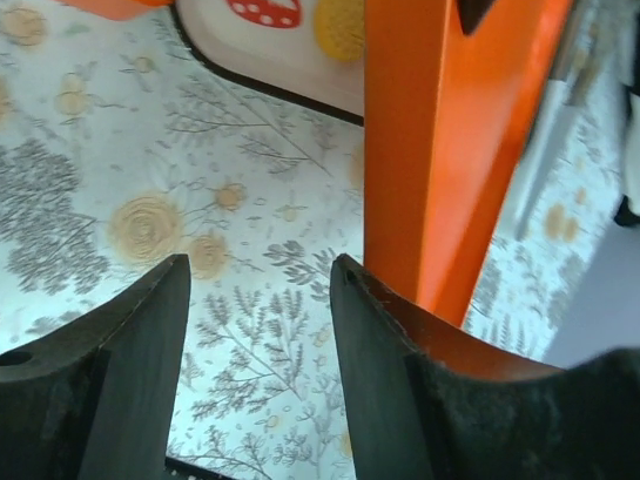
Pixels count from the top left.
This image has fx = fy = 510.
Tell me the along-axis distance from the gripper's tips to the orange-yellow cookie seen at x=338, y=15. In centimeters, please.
22 centimeters

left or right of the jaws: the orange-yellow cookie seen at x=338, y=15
Right

